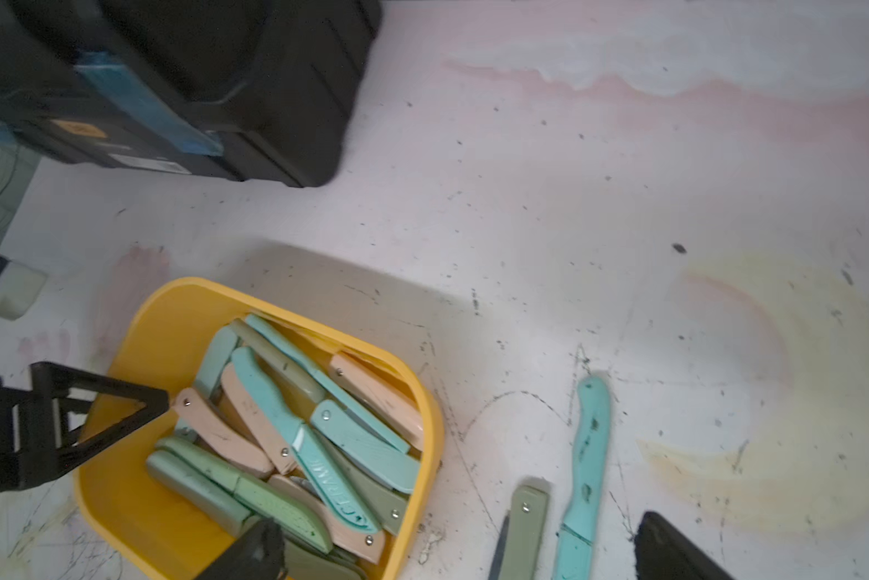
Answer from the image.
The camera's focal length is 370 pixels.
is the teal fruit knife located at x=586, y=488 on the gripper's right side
Yes

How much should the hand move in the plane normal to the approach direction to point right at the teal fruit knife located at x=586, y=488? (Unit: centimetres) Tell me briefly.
It's 7.7 cm right and 9.0 cm down.

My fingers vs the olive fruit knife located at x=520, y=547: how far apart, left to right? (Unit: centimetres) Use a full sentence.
The lateral move that lines the hand up with the olive fruit knife located at x=520, y=547 is 3.9 cm right.

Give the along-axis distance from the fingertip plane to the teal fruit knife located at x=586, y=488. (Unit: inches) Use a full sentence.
The teal fruit knife located at x=586, y=488 lies ahead of the gripper tips, along the gripper axis, by 3.7 in.

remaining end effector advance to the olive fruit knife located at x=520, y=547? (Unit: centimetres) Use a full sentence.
Depth-wise, along the approach, the olive fruit knife located at x=520, y=547 lies in front of the fingers by 8.2 cm.

